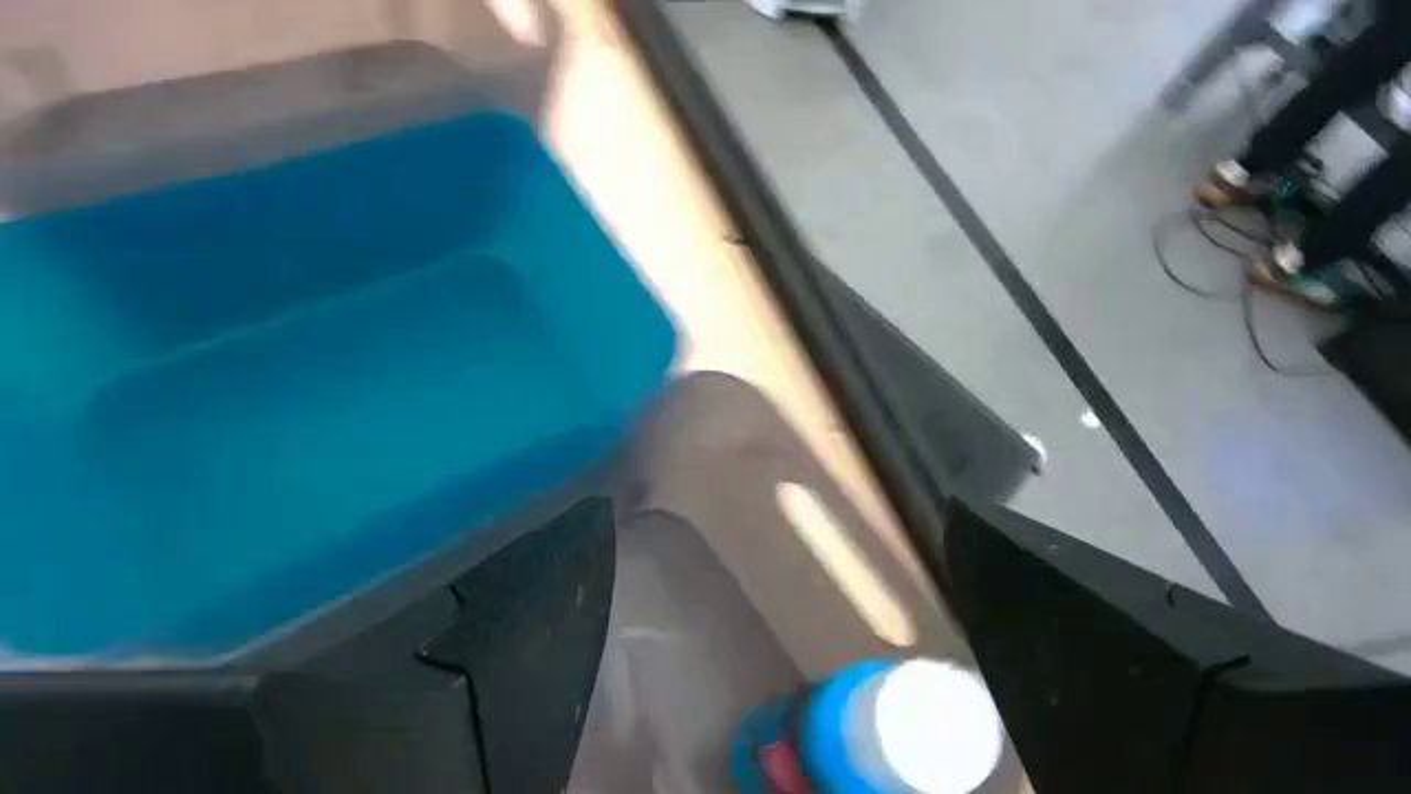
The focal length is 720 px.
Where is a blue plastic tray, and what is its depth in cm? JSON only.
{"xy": [336, 340], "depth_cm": 27.3}
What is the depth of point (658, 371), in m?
0.232
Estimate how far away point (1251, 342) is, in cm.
174.9
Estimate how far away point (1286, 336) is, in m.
1.796
